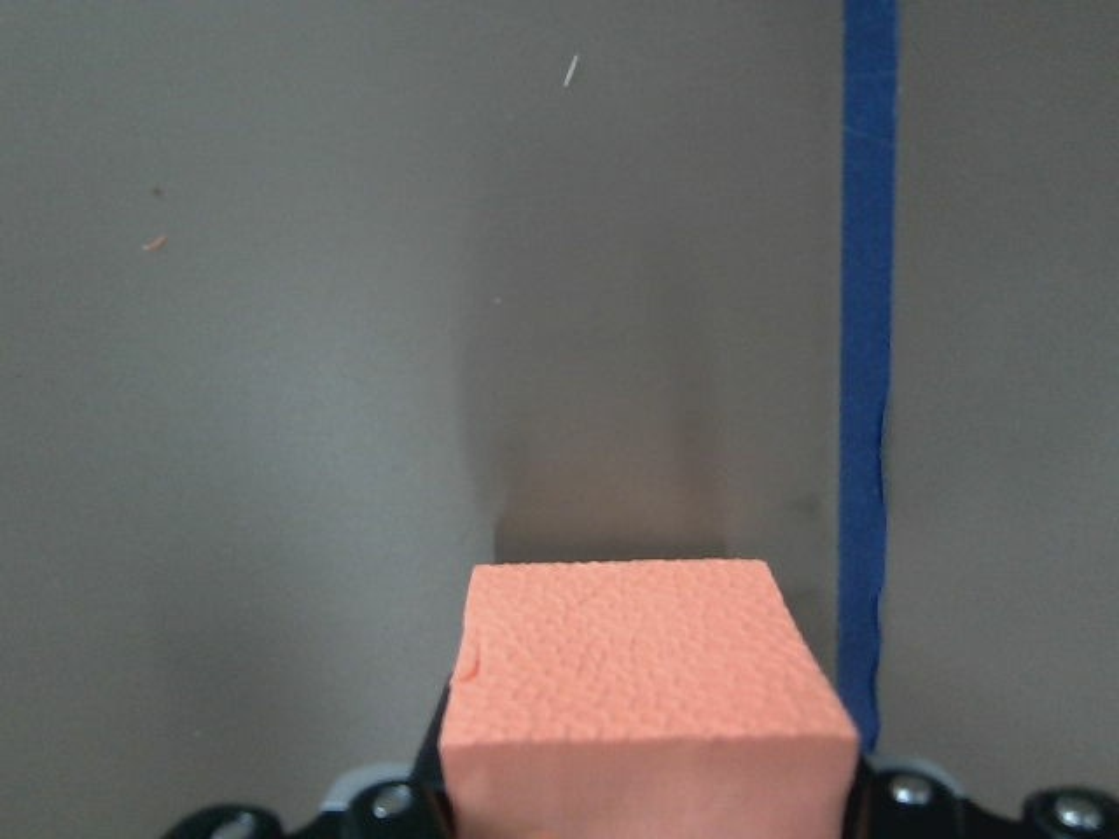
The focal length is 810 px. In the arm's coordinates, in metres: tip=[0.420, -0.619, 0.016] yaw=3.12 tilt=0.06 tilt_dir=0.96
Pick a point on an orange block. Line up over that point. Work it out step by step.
Orange block: pixel (651, 700)
Where the gripper would land: (620, 671)
Gap right in the picture ≈ 0.004 m
Gap up in the picture ≈ 0.023 m, ignoring height (the point only appears below the landing spot because of the viewpoint)
Picture right, in the arm's axes = (cos(yaw), sin(yaw)) = (cos(3.12), sin(3.12)) = (-1.000, 0.022)
Picture up, in the arm's axes = (-sin(yaw), cos(yaw)) = (-0.022, -1.000)
Move = gap right · picture right + gap up · picture up = 0.004 · (-1.000, 0.022) + 0.023 · (-0.022, -1.000) = (-0.005, -0.023) m
Goal = tip + move = (0.420, -0.619) + (-0.005, -0.023) = (0.415, -0.642) m
Distance to move = √((-0.005)² + (-0.023)²) = 0.024 m
Lined up to begin with (within 0.02 m)? 0.024 ≥ 0.02, so no
